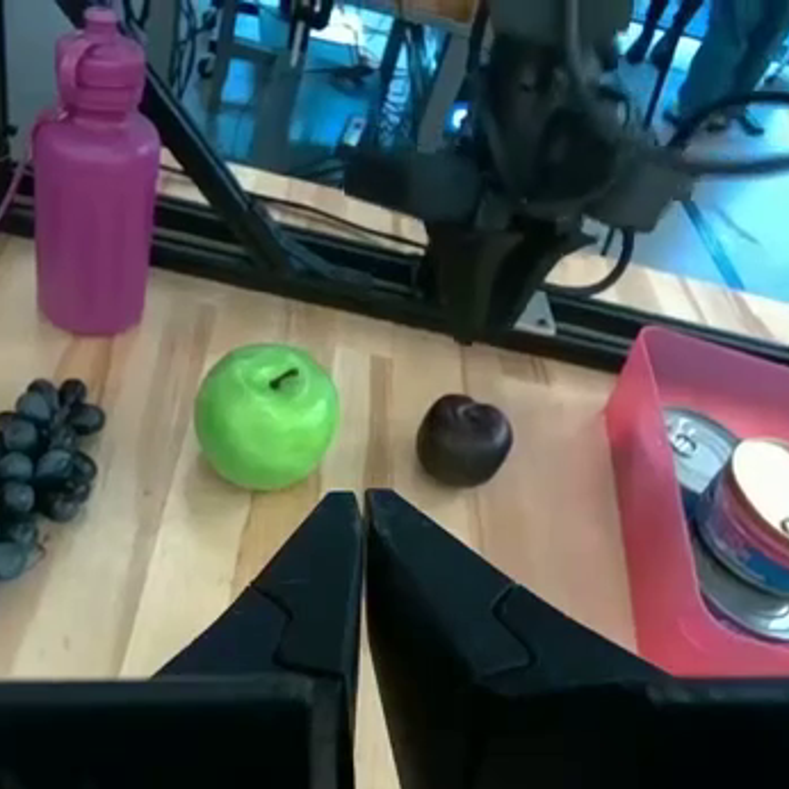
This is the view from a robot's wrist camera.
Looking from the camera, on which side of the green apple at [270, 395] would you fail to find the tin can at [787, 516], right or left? left
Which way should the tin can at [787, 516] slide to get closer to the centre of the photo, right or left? left
